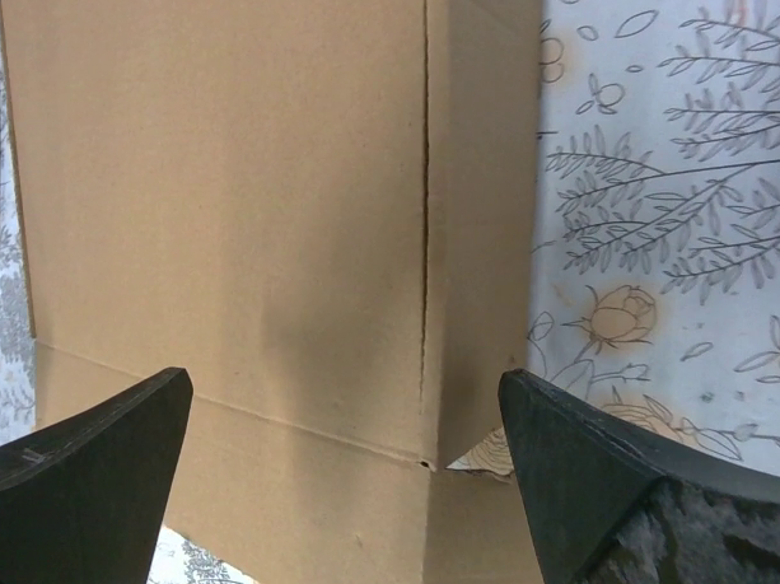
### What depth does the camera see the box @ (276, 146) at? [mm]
Depth: 165 millimeters.

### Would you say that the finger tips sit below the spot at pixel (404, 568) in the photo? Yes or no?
No.

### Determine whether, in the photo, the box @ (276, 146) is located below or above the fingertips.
In the photo, the box @ (276, 146) is above the fingertips.

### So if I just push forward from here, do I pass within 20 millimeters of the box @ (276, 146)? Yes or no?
no

